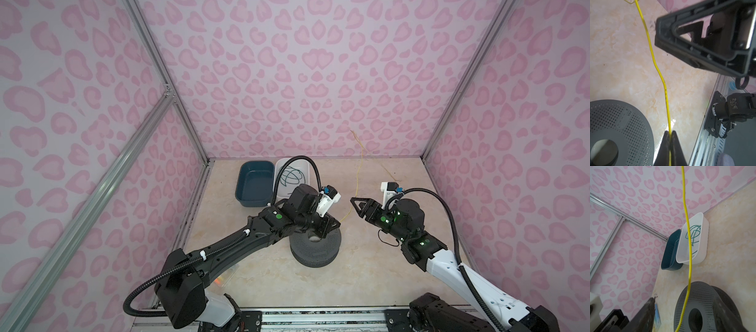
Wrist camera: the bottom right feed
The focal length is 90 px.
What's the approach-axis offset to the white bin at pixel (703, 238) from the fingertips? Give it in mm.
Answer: approximately 315 millimeters
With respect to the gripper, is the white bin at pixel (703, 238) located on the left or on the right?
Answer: right
